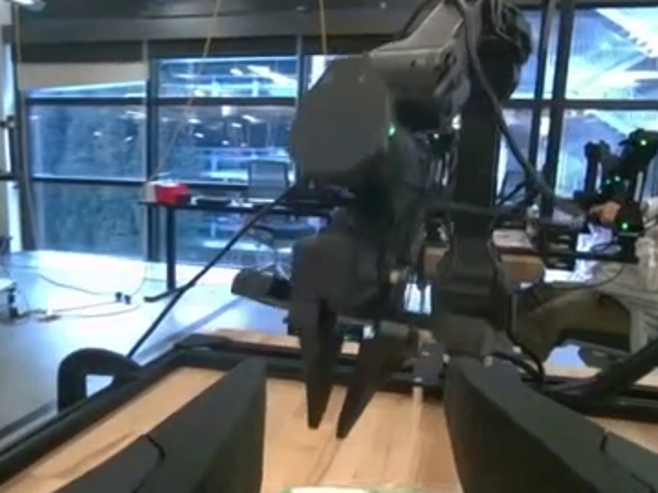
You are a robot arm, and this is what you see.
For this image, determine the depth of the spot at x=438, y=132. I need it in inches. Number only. 16.2
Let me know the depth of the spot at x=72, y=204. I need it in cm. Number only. 522.6
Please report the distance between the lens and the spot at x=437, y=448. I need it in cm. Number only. 56.9
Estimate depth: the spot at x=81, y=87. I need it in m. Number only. 5.113
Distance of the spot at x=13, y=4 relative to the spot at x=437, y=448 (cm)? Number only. 570.2
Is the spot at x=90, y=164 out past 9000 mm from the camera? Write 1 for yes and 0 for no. 0
